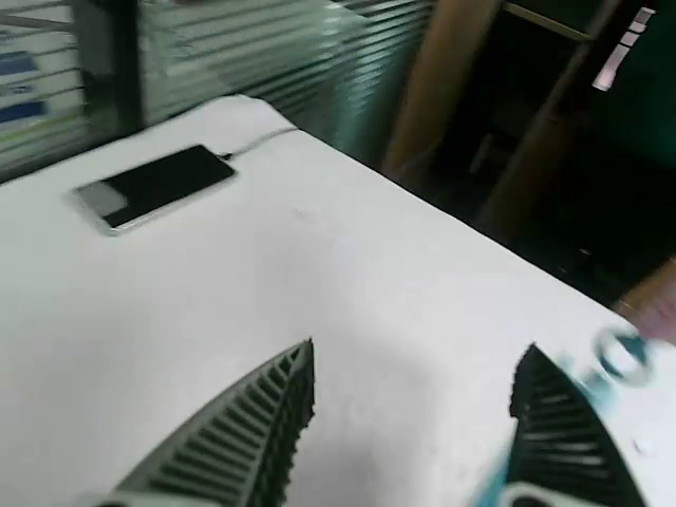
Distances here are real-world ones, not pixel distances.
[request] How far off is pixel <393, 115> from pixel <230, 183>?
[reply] Approx. 83.4 centimeters.
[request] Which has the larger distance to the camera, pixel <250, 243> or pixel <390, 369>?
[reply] Pixel <250, 243>.
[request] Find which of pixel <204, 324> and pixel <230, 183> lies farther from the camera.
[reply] Pixel <230, 183>.
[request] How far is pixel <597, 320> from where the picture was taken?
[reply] Approx. 54.9 centimeters.
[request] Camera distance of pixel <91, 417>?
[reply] Approx. 34.2 centimeters.
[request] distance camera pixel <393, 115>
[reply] Approx. 131.1 centimeters.
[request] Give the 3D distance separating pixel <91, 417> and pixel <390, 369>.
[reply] Approx. 24.2 centimeters.
